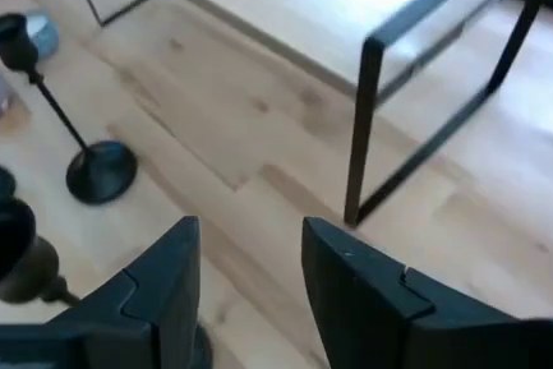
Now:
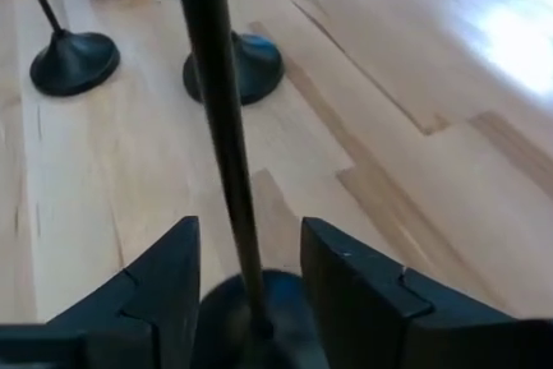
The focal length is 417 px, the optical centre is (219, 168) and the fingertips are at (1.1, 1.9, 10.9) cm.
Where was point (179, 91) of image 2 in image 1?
[67, 199]
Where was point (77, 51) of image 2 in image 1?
out of view
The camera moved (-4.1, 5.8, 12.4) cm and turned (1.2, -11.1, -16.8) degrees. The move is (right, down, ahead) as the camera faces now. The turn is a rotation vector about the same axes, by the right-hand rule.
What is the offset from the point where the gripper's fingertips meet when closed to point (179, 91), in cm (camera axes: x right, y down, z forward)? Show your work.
Match in image 1: (67, 199)
Lens distortion: small
With the camera's turn undone = (67, 199) rotated by (-1.2, 11.1, 16.8) degrees = (149, 174)
Parallax in y = 174 − 91 = 83 px
Pixels from centre = 174 − 168 = 6 px
Depth = (focal length × move down − pixels from centre × move ahead) ÷ parallax = (417 × 5.8 − 6 × 12.4) ÷ 83 = (2418.6 − 74.4) ÷ 83 = 2344.2 ÷ 83 = 28.2 cm
Right of the camera = (x − centre x) × depth ÷ focal length = (179 − 219) × 28.2 ÷ 417 = -2.7 cm
Down from the camera = (y − centre y) × depth ÷ focal length = (91 − 168) × 28.2 ÷ 417 = -5.2 cm
From the fingertips = (right, down, depth) − fingertips = (-2.7, -5.2, 28.2) − (1.1, 1.9, 10.9) = (-3.8, -7.1, 17.3) cm
Between the fingers? no
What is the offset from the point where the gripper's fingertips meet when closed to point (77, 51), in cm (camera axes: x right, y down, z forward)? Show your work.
Match in image 1: out of view, so can't triangulate
Estimated depth ≈ 30.3 cm
Right of the camera = (x − centre x) × depth ÷ focal length = (77 − 219) × 30.3 ÷ 417 = -10.3 cm
Down from the camera = (y − centre y) × depth ÷ focal length = (51 − 168) × 30.3 ÷ 417 = -8.5 cm
From the fingertips = (right, down, depth) − fingertips = (-10.3, -8.5, 30.3) − (1.1, 1.9, 10.9) = (-11.4, -10.4, 19.4) cm
Between the fingers? no
